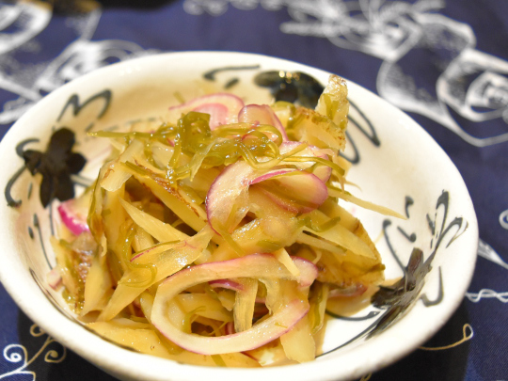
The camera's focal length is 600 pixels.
distance from camera to the red-edged vegetable slice at (232,271)?
(A) 15 centimetres (B) 11 centimetres
Answer:
(A) 15 centimetres
Give me the depth of point (69,237).
(A) 30 centimetres (B) 18 centimetres (C) 11 centimetres
Answer:
(B) 18 centimetres
What depth would a depth sensor at the camera report for point (129,160)?
(A) 16 centimetres (B) 11 centimetres
Answer:
(A) 16 centimetres
Find the distance between point (192,147) and the camera.
(A) 16 centimetres (B) 25 centimetres (C) 37 centimetres (D) 11 centimetres
Answer:
(A) 16 centimetres
How far would I have to move to get from the red-edged vegetable slice at (232,271) to point (129,160) in a straight line?
(A) 4 centimetres (B) 1 centimetre (C) 2 centimetres (D) 3 centimetres
Answer:
(A) 4 centimetres
Give me the depth of point (28,214).
(A) 9 centimetres (B) 17 centimetres
Answer:
(B) 17 centimetres
Measure the straight-line distance from point (28,214) to point (192,147).
(A) 2 centimetres (B) 1 centimetre (C) 3 centimetres (D) 5 centimetres
Answer:
(D) 5 centimetres
